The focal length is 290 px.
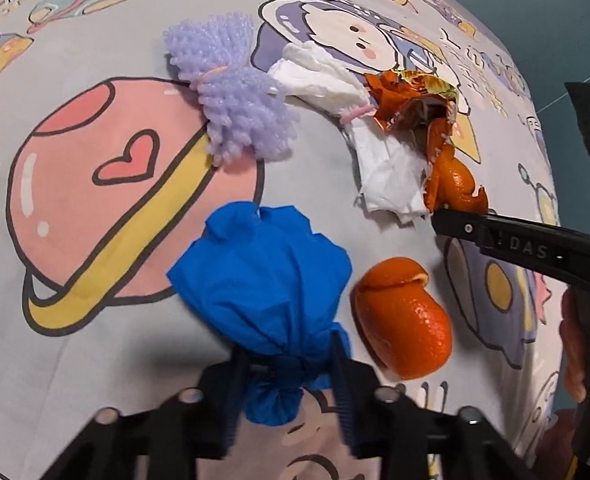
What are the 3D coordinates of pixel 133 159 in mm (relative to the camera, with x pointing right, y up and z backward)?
(-85, 45, -131)

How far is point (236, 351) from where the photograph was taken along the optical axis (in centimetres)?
9.9

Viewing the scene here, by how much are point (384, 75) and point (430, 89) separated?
4.2cm

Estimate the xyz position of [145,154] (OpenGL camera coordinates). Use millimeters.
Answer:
(-79, 48, -134)

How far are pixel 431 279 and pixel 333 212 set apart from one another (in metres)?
0.080

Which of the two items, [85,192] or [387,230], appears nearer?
[85,192]

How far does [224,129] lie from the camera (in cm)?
13.2

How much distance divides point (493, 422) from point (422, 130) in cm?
22.6

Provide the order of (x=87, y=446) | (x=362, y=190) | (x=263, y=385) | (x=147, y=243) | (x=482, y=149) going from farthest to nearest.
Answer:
(x=482, y=149)
(x=362, y=190)
(x=147, y=243)
(x=263, y=385)
(x=87, y=446)

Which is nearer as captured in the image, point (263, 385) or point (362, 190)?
point (263, 385)

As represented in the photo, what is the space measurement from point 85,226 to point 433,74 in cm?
37.7

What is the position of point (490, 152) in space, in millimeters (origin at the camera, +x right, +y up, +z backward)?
(227, 109, -266)

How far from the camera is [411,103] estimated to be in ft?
0.478

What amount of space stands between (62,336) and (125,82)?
15.9 centimetres

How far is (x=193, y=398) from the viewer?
69 mm

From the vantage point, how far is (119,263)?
4.39 inches

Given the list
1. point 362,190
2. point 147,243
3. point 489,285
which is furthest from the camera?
point 489,285

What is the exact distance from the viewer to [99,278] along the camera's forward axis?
106mm

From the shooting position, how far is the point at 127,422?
0.061m

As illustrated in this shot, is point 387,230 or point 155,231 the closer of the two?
point 155,231

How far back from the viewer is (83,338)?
9.4cm

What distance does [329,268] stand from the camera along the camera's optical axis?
11.2cm
